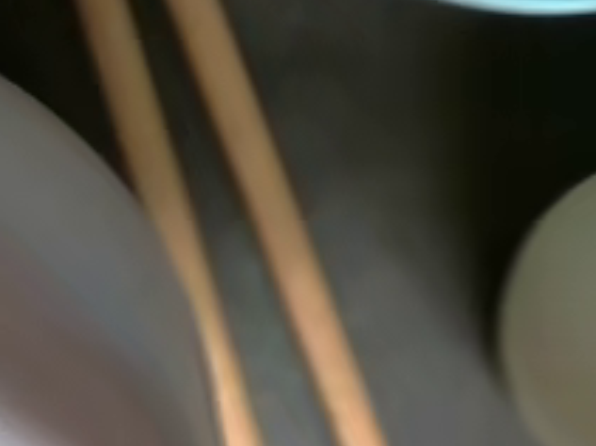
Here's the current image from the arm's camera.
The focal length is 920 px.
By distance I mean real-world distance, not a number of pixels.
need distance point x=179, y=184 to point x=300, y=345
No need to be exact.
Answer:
0.04 meters
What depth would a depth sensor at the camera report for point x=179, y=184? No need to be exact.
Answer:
0.15 meters
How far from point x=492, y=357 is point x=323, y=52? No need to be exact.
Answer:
0.06 meters
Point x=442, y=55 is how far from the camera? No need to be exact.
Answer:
0.16 meters
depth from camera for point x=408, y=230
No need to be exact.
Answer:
0.16 meters
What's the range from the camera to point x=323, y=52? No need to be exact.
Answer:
0.15 meters
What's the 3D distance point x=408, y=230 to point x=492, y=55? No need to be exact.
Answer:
0.03 meters
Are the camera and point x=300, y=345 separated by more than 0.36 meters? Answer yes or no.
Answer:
no
